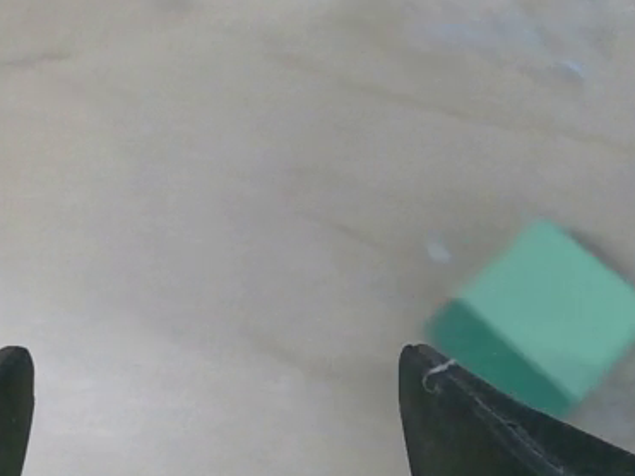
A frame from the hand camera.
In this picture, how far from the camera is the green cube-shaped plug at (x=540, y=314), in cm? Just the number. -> 20.1
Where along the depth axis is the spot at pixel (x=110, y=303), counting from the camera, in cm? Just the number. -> 25.1
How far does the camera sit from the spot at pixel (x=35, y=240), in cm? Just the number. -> 26.1
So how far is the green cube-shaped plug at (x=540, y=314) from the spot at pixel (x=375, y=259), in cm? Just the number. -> 5.6
